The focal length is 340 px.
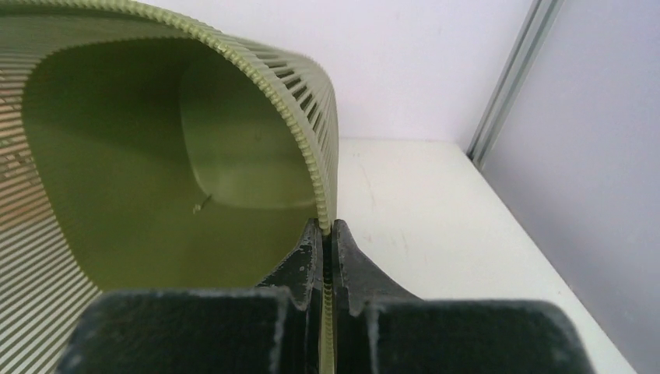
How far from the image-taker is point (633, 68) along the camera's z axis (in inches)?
15.96

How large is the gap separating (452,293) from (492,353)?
40.7 cm

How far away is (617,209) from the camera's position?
1.384ft

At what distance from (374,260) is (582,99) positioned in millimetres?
375

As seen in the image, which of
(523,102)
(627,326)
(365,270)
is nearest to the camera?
(365,270)

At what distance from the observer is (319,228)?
127mm

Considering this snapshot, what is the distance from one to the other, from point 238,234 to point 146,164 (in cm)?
8.4

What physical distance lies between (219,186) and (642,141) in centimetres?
47.9

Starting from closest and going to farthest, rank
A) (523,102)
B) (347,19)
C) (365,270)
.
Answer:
(365,270)
(347,19)
(523,102)

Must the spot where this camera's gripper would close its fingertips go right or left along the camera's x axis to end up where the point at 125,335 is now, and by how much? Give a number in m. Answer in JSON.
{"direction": "left", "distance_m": 0.018}

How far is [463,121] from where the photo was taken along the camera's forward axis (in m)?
0.662

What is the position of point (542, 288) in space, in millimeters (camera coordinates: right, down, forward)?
(266, 128, 420)

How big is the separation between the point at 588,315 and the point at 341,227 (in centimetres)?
42.7

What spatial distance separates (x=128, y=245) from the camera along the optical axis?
0.764ft

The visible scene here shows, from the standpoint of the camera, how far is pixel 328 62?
0.555 m

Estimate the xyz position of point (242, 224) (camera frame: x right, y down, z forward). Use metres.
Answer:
(-0.072, 0.030, 0.268)

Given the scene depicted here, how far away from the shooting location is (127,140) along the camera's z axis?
0.762ft

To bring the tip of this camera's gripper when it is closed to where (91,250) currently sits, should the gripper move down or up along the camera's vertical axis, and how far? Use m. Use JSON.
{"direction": "down", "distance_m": 0.024}

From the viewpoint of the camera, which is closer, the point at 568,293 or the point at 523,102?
the point at 568,293

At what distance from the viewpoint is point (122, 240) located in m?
0.232

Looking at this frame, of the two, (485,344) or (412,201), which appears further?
(412,201)

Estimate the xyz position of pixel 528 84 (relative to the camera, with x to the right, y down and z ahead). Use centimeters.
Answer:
(33.6, -17.7, 57.2)

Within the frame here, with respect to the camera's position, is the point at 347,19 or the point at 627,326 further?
the point at 347,19

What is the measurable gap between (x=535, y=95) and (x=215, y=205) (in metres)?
0.545

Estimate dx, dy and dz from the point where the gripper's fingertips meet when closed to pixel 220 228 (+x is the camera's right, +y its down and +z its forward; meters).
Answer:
(-0.087, 0.016, 0.115)

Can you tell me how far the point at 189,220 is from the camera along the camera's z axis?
10.38 inches

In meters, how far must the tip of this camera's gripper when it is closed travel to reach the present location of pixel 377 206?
0.365
